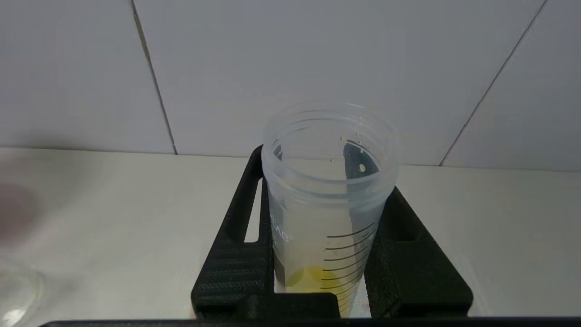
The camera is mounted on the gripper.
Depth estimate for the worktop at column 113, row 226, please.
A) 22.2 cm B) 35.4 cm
B
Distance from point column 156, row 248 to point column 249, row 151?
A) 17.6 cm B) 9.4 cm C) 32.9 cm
A
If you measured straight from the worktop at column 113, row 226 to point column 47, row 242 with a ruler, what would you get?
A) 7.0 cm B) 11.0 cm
A
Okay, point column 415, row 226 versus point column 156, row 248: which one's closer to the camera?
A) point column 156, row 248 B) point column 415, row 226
B
